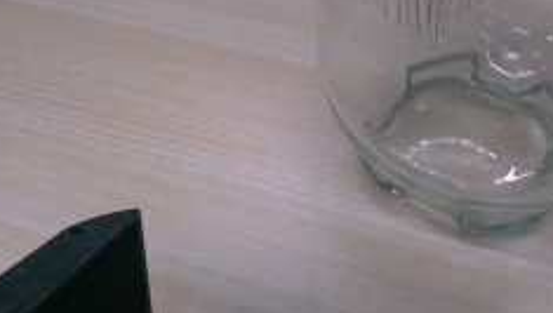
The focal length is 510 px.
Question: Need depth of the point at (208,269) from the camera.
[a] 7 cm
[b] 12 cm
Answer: [b]

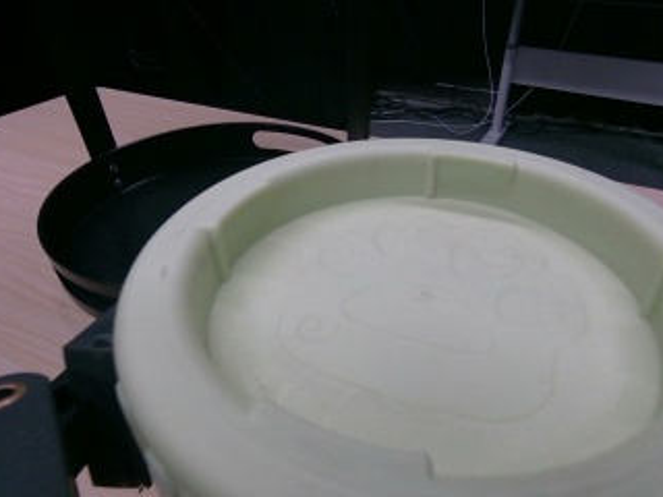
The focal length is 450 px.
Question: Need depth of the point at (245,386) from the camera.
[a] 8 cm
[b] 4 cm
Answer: [a]

